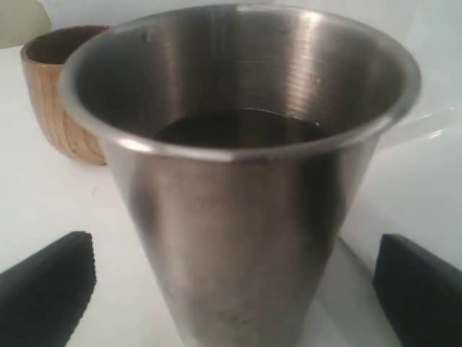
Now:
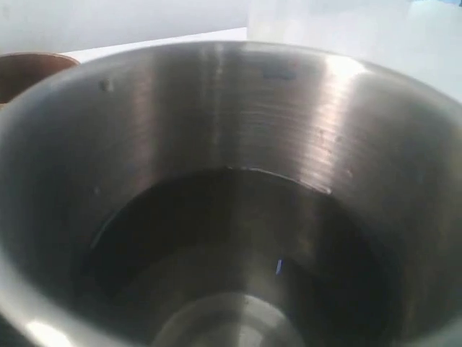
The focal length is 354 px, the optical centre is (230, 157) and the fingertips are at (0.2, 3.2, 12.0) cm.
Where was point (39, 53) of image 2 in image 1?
[94, 25]
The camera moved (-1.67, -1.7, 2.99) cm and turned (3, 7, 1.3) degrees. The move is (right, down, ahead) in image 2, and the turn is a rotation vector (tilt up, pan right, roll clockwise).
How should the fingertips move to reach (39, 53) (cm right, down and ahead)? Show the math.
Same point in image 1: (94, 25)
Lens distortion: small, but the parallax is too slight for a reliable depth
Depth ≈ 20.5 cm
Right of the camera ≈ -10.9 cm
Down from the camera ≈ -5.9 cm
From the fingertips = (right, down, depth) - fingertips = (-10.9, -5.9, 20.5) - (0.2, 3.2, 12.0) = (-11.1, -9.1, 8.5) cm
Would the fingertips close on that exact spot? no
